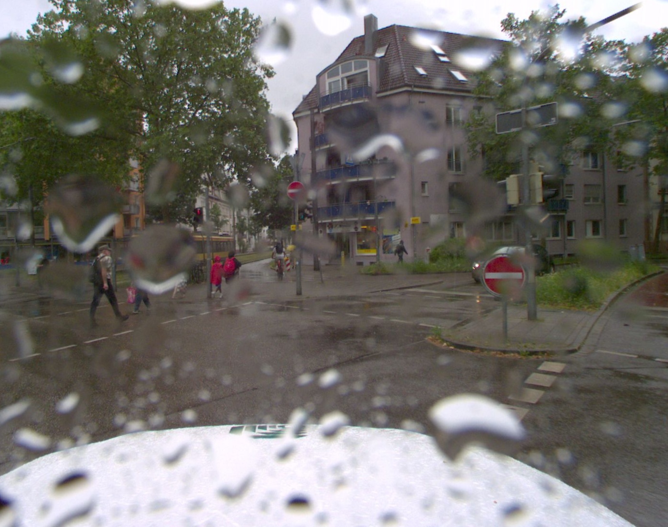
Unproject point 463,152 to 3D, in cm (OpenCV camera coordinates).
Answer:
(886, -789, 3490)

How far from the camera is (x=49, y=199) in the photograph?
36.2m

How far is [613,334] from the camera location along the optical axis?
7288mm

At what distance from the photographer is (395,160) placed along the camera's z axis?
3310cm

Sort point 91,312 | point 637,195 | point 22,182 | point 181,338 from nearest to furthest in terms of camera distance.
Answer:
point 181,338
point 91,312
point 22,182
point 637,195

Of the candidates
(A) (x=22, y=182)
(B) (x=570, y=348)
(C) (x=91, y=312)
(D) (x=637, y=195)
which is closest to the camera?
(B) (x=570, y=348)

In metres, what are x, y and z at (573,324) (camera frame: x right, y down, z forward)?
(3.31, 0.85, 7.31)

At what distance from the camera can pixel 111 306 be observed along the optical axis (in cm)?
954

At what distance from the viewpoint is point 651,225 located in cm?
4386

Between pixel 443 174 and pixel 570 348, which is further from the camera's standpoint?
pixel 443 174

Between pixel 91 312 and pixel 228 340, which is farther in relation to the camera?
pixel 91 312

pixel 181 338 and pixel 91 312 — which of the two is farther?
pixel 91 312

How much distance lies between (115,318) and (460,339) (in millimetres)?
6981

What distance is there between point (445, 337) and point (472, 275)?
105cm

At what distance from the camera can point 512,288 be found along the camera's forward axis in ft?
24.8

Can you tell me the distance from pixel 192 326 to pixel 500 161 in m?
26.2

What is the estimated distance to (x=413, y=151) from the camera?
1288 inches

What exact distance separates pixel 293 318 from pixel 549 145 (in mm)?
26984

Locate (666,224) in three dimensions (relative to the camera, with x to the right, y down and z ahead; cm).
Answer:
(2775, -341, 4481)

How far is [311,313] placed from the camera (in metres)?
10.8

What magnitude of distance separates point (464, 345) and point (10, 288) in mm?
24511

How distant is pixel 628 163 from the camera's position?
37.1m

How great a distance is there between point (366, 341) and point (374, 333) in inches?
12.0
